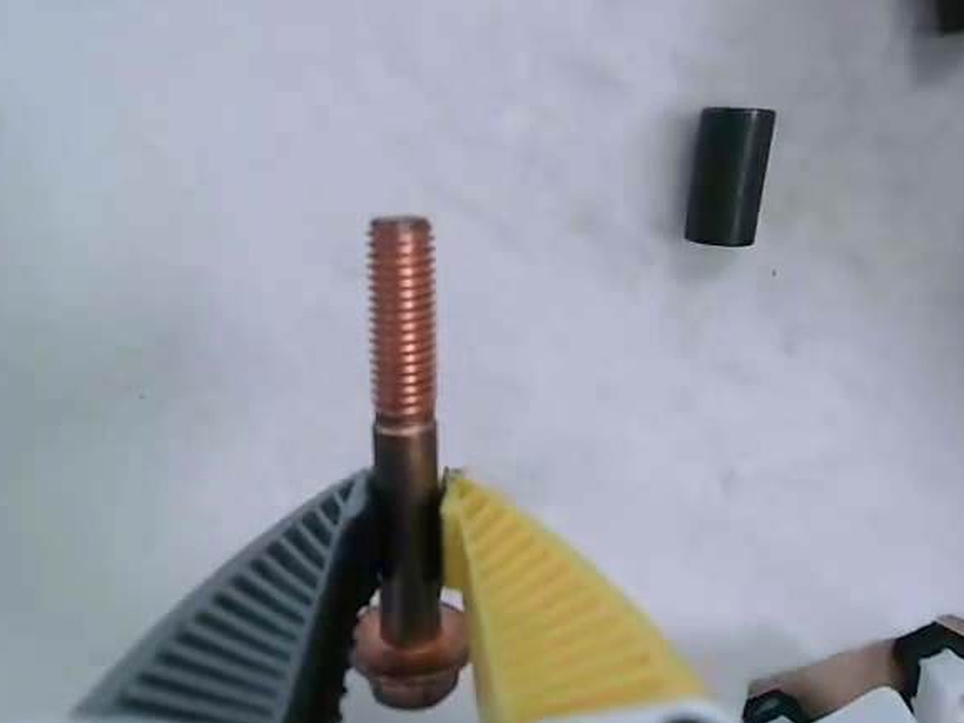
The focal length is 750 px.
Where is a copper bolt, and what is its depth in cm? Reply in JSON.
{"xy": [401, 346], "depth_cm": 11.1}
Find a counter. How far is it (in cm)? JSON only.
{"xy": [102, 196], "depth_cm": 22.7}
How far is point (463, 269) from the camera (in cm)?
22.2
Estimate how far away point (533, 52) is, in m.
0.20
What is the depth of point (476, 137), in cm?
21.0
